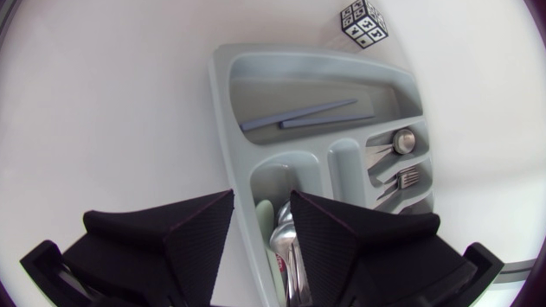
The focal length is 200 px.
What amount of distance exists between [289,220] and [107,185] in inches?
5.86

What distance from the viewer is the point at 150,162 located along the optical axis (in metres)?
0.13

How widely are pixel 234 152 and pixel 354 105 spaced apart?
0.642 ft

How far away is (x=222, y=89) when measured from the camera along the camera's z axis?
0.13 metres

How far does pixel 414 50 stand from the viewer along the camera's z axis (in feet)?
1.41

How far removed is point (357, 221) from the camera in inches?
2.39

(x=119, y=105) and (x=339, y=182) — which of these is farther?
(x=339, y=182)

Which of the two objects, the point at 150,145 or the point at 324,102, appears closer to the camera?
the point at 150,145

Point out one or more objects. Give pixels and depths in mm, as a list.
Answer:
- tray (222, 110): 126 mm

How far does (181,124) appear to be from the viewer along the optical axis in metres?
0.14

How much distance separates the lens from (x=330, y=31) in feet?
0.82

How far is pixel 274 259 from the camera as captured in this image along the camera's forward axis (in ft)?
0.50

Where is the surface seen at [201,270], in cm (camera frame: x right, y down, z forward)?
(-3.3, 5.6, 7.7)

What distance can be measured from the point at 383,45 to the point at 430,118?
290 mm

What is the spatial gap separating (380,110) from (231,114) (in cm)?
26.6

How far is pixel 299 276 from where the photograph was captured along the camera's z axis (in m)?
0.17

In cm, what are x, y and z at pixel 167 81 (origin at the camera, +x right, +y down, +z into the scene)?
(-8.6, -5.8, 13.7)

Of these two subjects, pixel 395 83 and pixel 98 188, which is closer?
pixel 98 188
